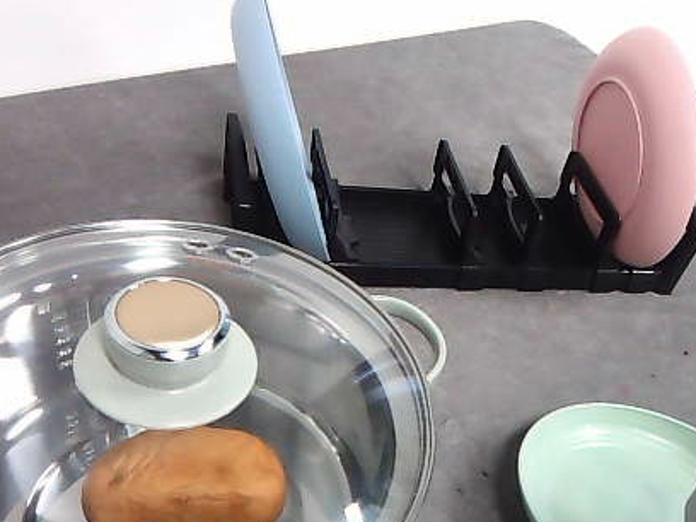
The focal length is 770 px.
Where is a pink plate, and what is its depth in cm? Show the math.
Location: (637, 144)
Edge pixels: (637, 28), (637, 266)
Span in the image = 266 − 28 = 238 px
Physical span ≈ 19.6 cm
Depth = focal length × physical span ÷ span in the image = 770 × 19.6 ÷ 238 = 63.4 cm
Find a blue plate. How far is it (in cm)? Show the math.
Location: (275, 118)
Edge pixels: (246, 132), (297, 119)
Span in the image = √((297 − 246)² + (132 − 119)²) = 53 px
Physical span ≈ 3.5 cm
Depth = focal length × physical span ÷ span in the image = 770 × 3.5 ÷ 53 = 50.8 cm
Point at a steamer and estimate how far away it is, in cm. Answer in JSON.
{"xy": [162, 495], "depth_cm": 36.1}
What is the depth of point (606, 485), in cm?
55.7
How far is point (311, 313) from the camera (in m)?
0.428
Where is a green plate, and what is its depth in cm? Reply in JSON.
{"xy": [611, 502], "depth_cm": 54.8}
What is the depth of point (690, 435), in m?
0.582
